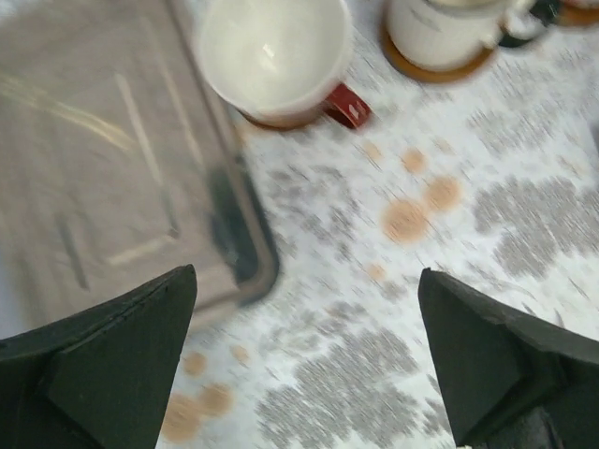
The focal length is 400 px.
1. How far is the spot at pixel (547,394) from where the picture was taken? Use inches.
The depth is 2.7 inches.
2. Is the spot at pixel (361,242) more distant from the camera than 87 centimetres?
Nope.
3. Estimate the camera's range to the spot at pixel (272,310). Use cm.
The depth is 37.0 centimetres.
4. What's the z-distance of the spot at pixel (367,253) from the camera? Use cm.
36.0 centimetres or so.
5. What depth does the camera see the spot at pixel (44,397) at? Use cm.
Around 6.7 centimetres.
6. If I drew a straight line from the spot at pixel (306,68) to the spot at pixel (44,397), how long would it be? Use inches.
My estimate is 13.1 inches.
